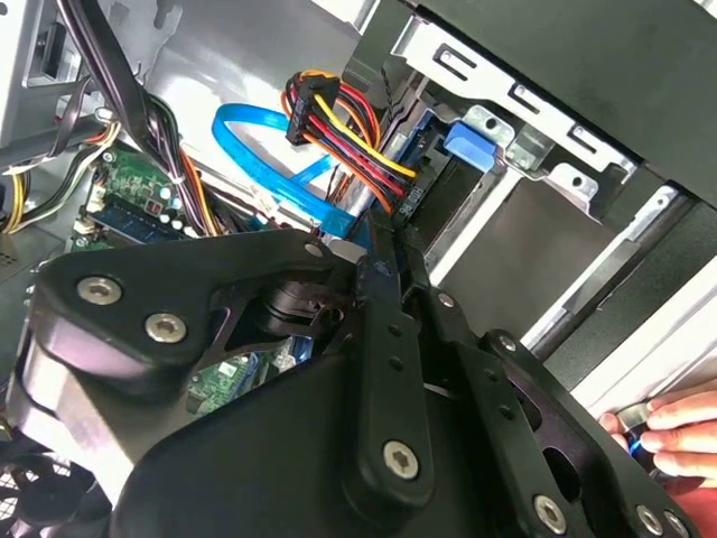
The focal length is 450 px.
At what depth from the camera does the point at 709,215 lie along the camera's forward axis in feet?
0.446

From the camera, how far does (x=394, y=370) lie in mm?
82

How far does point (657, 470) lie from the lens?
36.7 cm

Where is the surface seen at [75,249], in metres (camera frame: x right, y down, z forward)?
(-0.209, -0.012, 0.327)

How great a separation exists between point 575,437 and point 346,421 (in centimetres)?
5.8

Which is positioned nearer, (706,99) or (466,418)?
(466,418)

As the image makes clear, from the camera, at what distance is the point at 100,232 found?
0.309m

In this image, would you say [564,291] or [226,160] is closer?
[564,291]

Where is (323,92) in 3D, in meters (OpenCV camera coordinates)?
(-0.012, -0.060, 0.153)

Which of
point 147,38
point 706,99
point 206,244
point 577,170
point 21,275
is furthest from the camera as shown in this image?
point 21,275

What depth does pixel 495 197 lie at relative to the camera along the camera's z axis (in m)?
0.156

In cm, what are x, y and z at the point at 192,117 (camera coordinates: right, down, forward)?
(-11.2, -10.1, 30.1)

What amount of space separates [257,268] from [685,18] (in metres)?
0.125

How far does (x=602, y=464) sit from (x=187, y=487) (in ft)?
0.266

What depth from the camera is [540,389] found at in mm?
109

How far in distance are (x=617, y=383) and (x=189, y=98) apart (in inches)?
16.33

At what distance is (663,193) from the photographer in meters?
0.139

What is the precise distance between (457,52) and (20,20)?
12.8 centimetres

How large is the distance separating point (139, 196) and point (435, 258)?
23.3 centimetres

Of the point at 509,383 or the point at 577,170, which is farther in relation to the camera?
the point at 577,170

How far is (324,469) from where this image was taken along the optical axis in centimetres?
6.6

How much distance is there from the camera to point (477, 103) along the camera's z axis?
0.138 metres

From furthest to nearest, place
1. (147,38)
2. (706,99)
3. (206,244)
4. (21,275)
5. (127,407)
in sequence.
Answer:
(21,275)
(147,38)
(706,99)
(206,244)
(127,407)
